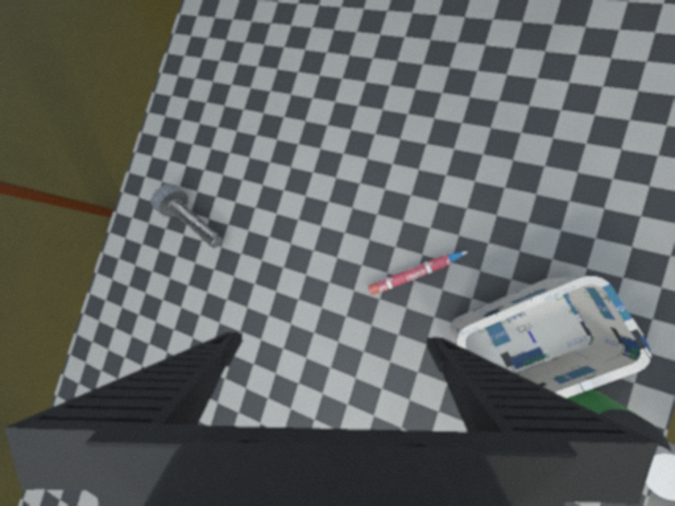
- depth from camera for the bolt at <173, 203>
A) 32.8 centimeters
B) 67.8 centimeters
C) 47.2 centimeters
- C) 47.2 centimeters
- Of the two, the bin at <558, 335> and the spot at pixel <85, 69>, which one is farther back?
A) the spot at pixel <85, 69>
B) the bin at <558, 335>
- A) the spot at pixel <85, 69>
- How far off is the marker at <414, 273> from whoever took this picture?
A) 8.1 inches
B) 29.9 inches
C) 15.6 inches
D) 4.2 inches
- C) 15.6 inches
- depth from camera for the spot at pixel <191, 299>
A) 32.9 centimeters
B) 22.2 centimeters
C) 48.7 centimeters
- C) 48.7 centimeters
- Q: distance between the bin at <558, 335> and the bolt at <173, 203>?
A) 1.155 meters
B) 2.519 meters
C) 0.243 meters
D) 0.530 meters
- D) 0.530 meters
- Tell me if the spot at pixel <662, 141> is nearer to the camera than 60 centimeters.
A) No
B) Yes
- B) Yes
